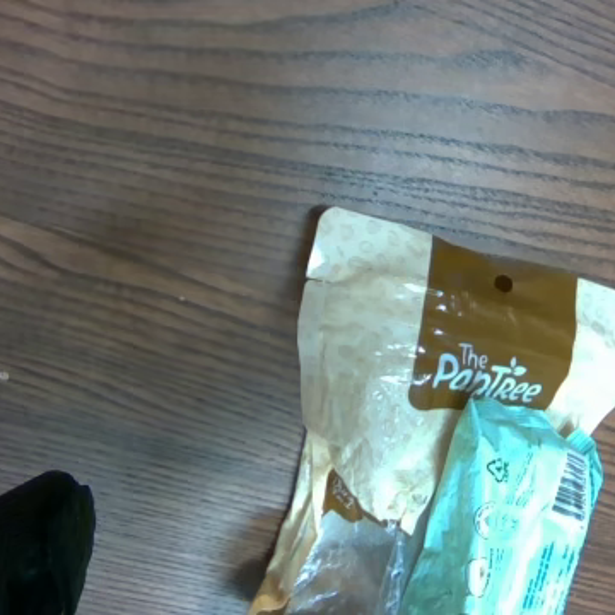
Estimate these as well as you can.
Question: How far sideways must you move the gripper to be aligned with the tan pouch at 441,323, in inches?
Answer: right 1.3 inches

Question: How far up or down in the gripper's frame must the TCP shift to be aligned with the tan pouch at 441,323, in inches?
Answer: down 0.8 inches

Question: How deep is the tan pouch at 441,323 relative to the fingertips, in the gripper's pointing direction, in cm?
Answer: approximately 10.8 centimeters

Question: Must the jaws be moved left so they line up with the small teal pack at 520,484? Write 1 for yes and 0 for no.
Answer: 0

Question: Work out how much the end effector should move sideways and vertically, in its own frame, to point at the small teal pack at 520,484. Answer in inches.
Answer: right 2.4 inches / down 2.9 inches

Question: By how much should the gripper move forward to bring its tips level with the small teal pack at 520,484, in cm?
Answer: approximately 8.1 centimeters

